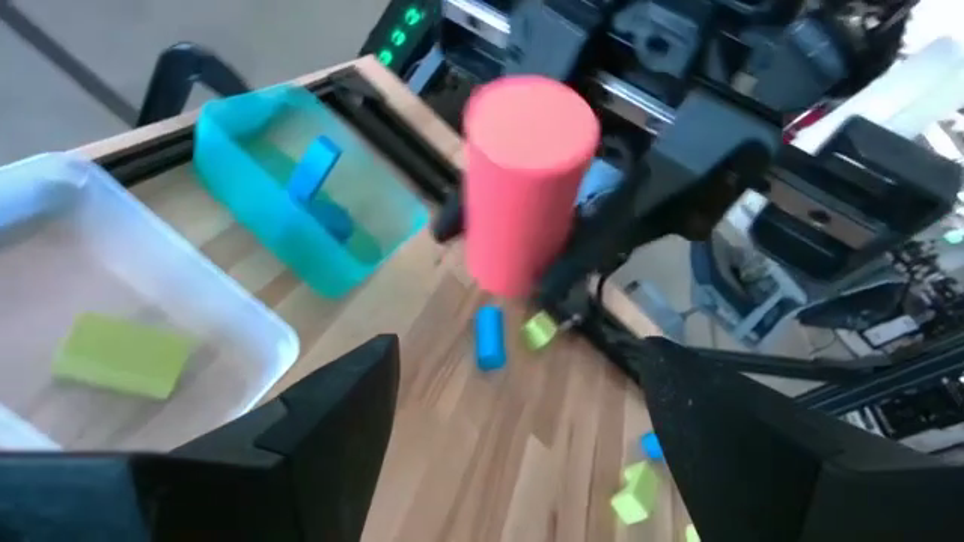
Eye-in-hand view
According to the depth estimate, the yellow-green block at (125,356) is 28.3 cm from the camera.
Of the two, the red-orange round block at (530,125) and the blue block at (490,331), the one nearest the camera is the red-orange round block.
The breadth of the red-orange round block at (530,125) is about 3.2 cm.
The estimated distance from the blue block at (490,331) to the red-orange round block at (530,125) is 40.7 cm.
